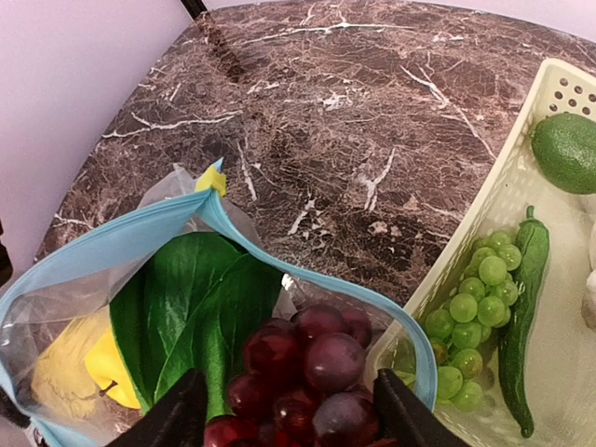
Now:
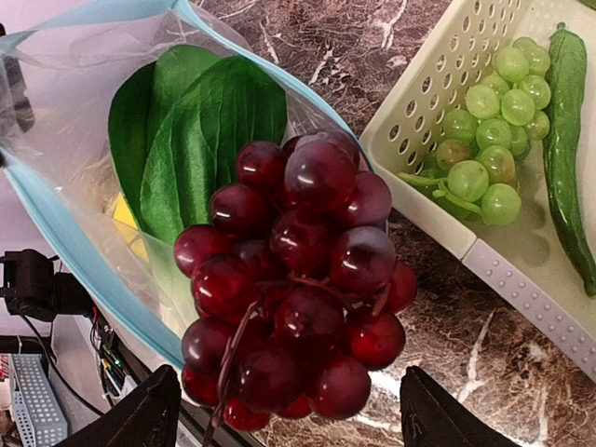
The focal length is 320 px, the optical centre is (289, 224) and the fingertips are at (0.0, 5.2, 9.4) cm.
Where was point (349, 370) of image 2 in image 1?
out of view
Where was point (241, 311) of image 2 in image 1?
out of view
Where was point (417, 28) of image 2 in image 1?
[400, 193]
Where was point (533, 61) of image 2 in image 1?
[508, 263]
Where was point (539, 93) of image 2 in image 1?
[509, 294]
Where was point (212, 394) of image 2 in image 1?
out of view
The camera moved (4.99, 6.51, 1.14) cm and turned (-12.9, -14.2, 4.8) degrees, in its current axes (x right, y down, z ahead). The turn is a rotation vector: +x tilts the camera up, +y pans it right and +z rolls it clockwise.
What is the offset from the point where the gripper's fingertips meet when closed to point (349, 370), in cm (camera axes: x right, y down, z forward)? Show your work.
Match in image 1: out of view, so can't triangulate
Depth by eye ≈ 8.5 cm
Right of the camera ≈ 1.7 cm
Down from the camera ≈ 4.2 cm
From the fingertips = (right, down, depth) - fingertips = (1.7, 4.2, 8.5) - (0.0, 5.2, 9.4) = (1.7, -1.0, -0.9) cm
Is that point where the fingertips would close? maybe
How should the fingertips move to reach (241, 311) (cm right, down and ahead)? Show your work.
Match in image 1: out of view, so can't triangulate
Depth by eye ≈ 9.2 cm
Right of the camera = (x - centre x) · depth / focal length = (241 - 289) · 9.2 / 320 = -1.4 cm
Down from the camera = (y - centre y) · depth / focal length = (311 - 224) · 9.2 / 320 = 2.5 cm
From the fingertips = (right, down, depth) - fingertips = (-1.4, 2.5, 9.2) - (0.0, 5.2, 9.4) = (-1.4, -2.7, -0.2) cm
Is that point where the fingertips would close? no
